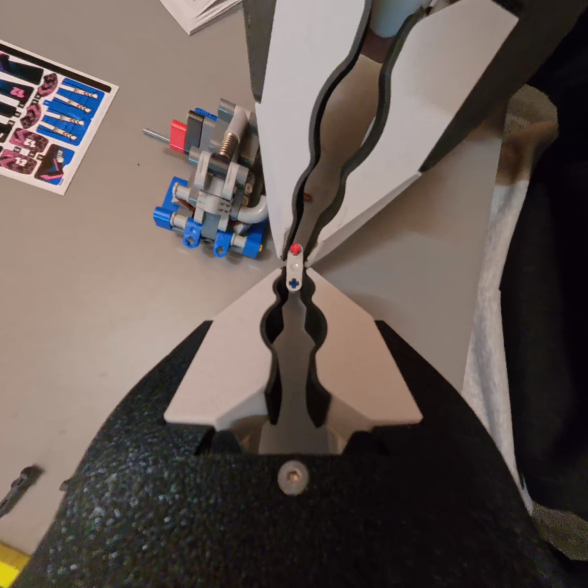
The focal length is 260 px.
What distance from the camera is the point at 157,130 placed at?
17.0 centimetres

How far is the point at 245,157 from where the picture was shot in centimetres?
14.0

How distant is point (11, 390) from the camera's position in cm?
13.7

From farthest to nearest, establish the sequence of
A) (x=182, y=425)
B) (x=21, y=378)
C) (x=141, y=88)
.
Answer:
(x=141, y=88)
(x=21, y=378)
(x=182, y=425)

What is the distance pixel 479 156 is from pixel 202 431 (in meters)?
0.258

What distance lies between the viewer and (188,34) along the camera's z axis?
181mm

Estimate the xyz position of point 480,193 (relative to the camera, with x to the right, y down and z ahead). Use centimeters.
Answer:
(14.2, -7.6, 19.7)

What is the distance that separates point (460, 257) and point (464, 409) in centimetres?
15.3

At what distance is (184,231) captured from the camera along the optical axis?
13.8cm

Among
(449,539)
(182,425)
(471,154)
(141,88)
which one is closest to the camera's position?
(449,539)

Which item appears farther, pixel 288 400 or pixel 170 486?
pixel 288 400

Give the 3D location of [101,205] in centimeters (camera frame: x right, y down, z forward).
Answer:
(-11.5, -5.3, 15.8)

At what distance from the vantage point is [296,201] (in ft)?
0.355

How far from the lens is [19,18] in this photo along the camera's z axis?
0.548ft

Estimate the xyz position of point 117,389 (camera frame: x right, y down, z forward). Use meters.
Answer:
(-0.098, 0.053, 0.144)

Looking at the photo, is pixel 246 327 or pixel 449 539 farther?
pixel 246 327

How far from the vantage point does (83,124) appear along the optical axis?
0.163m

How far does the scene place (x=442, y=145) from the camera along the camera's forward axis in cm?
8.8

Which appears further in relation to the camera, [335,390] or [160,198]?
[160,198]

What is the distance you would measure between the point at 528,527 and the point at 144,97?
0.829ft

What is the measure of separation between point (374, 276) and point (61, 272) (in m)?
0.189

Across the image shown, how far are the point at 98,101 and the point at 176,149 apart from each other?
0.219 feet
